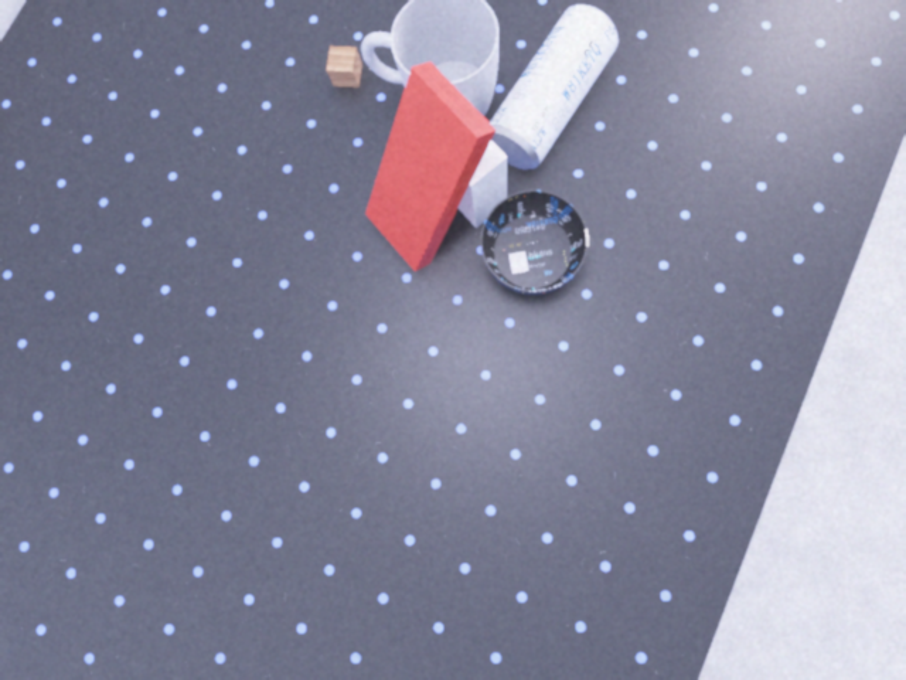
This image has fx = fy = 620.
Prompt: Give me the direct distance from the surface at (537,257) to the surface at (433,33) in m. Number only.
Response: 0.21

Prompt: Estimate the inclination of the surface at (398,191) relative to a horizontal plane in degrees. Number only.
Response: 59

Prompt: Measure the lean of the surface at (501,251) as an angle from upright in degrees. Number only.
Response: 88

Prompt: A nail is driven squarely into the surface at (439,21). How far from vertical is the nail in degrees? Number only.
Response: 87

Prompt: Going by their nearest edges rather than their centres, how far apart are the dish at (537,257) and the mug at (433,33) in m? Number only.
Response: 0.08

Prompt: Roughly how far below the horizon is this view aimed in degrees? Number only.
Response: 78

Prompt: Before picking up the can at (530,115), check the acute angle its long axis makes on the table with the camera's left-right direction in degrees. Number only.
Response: 57

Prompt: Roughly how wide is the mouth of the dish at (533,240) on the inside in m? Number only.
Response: 0.08

